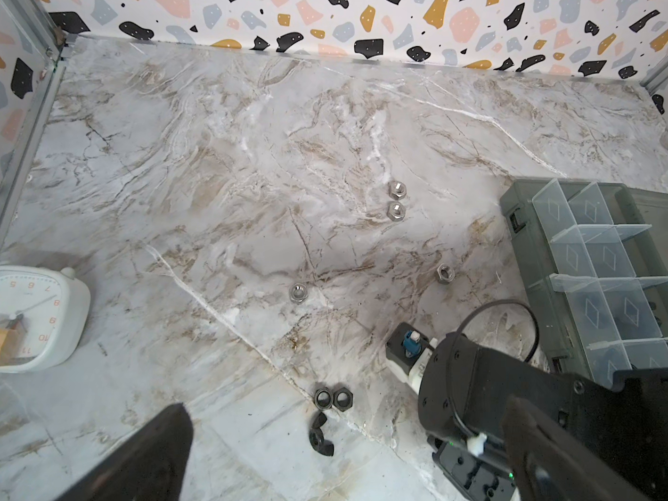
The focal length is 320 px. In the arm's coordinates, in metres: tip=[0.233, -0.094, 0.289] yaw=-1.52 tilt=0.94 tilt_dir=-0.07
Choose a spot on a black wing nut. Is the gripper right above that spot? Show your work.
Black wing nut: at (318, 438)
Spot straight below the gripper: (303, 417)
Error right in the picture ≈ 0.016 m
Error up in the picture ≈ -0.019 m
Picture right, in the arm's axes = (cos(yaw), sin(yaw)) = (cos(-1.52), sin(-1.52)) = (0.051, -0.999)
Picture up, in the arm's axes = (-sin(yaw), cos(yaw)) = (0.999, 0.051)
Move = error right × picture right + error up × picture up = 0.016 × (0.051, -0.999) + (-0.019) × (0.999, 0.051) = (-0.018, -0.017) m
Goal = tip + move = (0.233, -0.094) + (-0.018, -0.017) = (0.215, -0.111) m
Length of the move = √((-0.018)² + (-0.017)²) = 0.025 m
Lined up (within 0.02 m)? 0.025 ≥ 0.02, so no
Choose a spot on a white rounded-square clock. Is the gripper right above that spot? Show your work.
White rounded-square clock: at (18, 317)
Spot straight below the gripper: (303, 417)
Error right in the picture ≈ -0.281 m
Error up in the picture ≈ 0.082 m
Picture right, in the arm's axes = (cos(yaw), sin(yaw)) = (cos(-1.52), sin(-1.52)) = (0.051, -0.999)
Picture up, in the arm's axes = (-sin(yaw), cos(yaw)) = (0.999, 0.051)
Move = error right × picture right + error up × picture up = -0.281 × (0.051, -0.999) + 0.082 × (0.999, 0.051) = (0.068, 0.285) m
Goal = tip + move = (0.233, -0.094) + (0.068, 0.285) = (0.301, 0.191) m
Length of the move = √(0.068² + 0.285²) = 0.293 m
Lined up (within 0.02 m)? 0.293 ≥ 0.02, so no
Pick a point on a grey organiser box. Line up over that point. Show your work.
Grey organiser box: at (587, 257)
Spot straight below the gripper: (303, 417)
Error right in the picture ≈ 0.355 m
Error up in the picture ≈ 0.171 m
Picture right, in the arm's axes = (cos(yaw), sin(yaw)) = (cos(-1.52), sin(-1.52)) = (0.051, -0.999)
Picture up, in the arm's axes = (-sin(yaw), cos(yaw)) = (0.999, 0.051)
Move = error right × picture right + error up × picture up = 0.355 × (0.051, -0.999) + 0.171 × (0.999, 0.051) = (0.189, -0.346) m
Goal = tip + move = (0.233, -0.094) + (0.189, -0.346) = (0.422, -0.440) m
Length of the move = √(0.189² + (-0.346)²) = 0.394 m
Lined up to begin with (within 0.02 m)? 0.394 ≥ 0.02, so no
